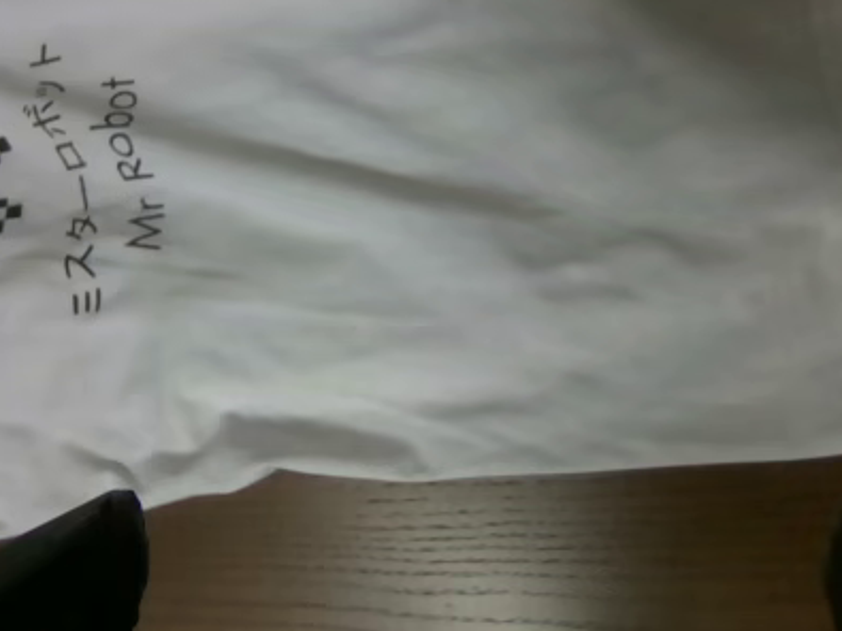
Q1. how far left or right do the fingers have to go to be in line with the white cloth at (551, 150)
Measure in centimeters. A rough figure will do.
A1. That's 2 cm right.

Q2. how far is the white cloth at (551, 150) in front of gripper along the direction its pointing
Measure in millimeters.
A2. 170 mm forward.

